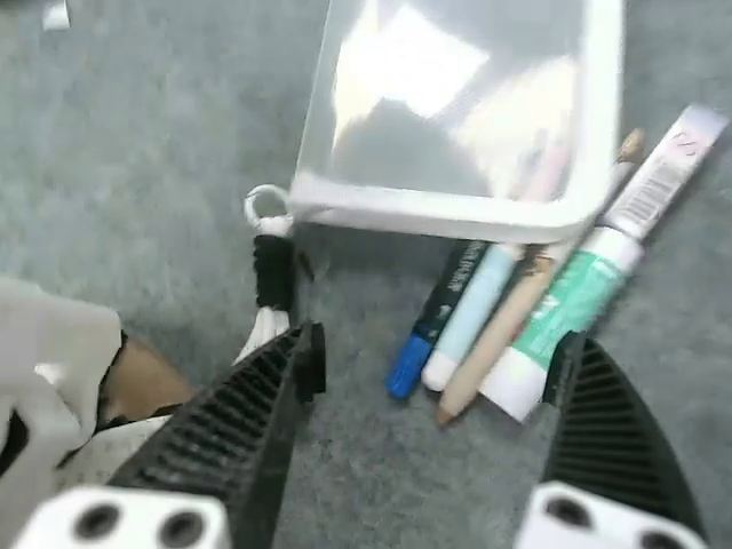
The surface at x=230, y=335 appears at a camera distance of 22.7 cm.
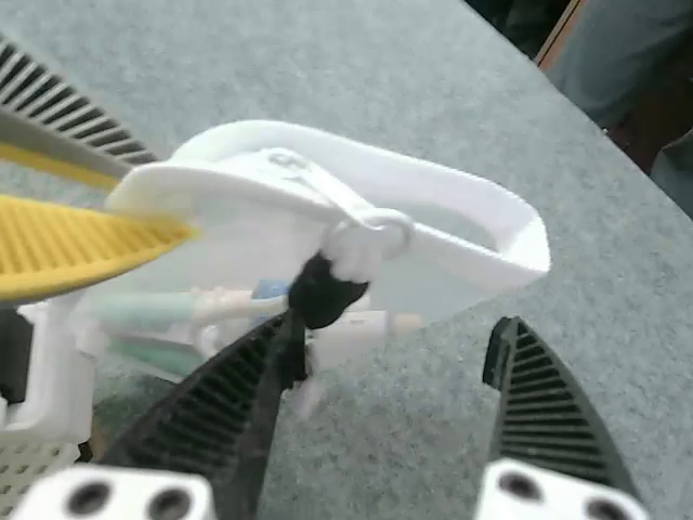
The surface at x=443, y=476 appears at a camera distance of 28.9 cm.
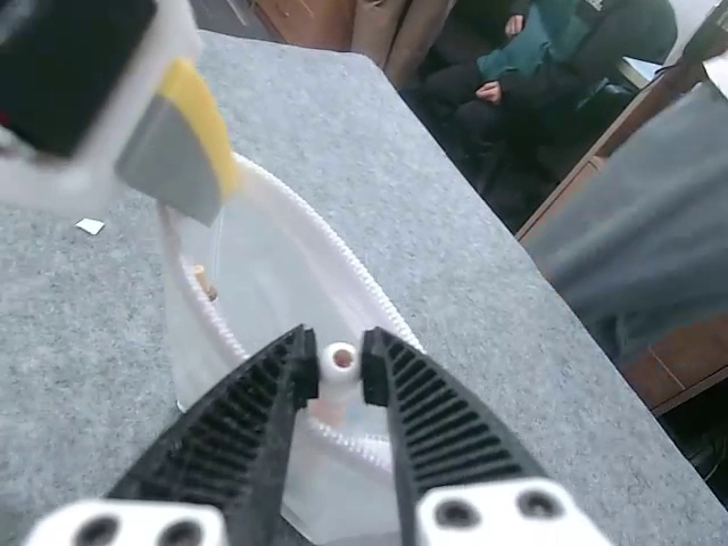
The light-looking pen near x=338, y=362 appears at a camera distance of 14.2 cm.
